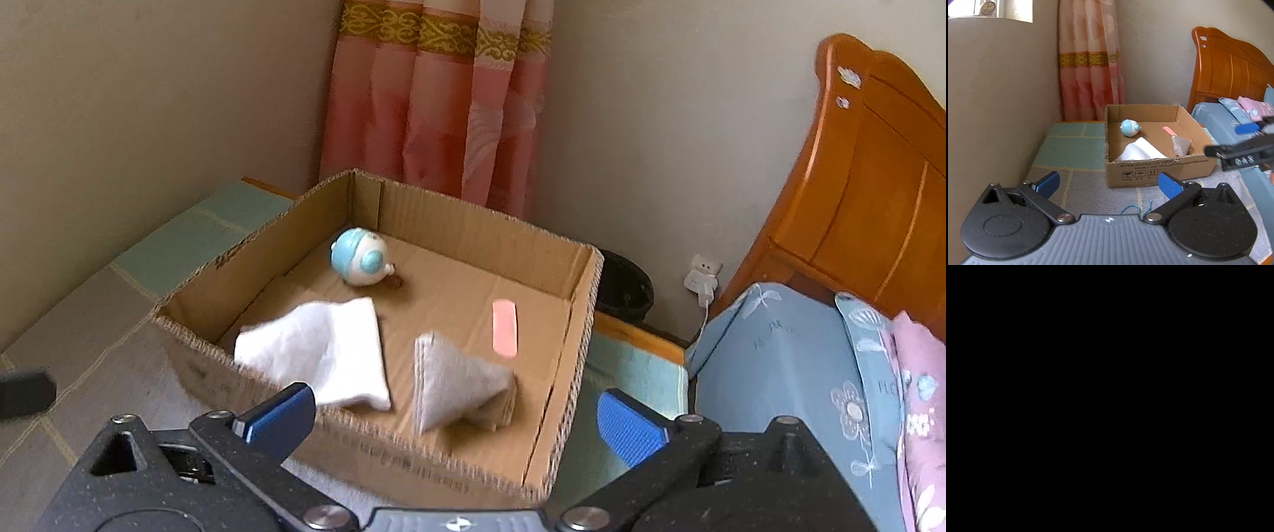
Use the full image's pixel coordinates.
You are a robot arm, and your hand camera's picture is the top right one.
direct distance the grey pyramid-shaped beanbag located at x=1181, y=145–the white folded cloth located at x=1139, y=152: 102 mm
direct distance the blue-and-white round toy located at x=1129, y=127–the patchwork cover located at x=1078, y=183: 190 mm
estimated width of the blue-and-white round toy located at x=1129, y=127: 49 mm
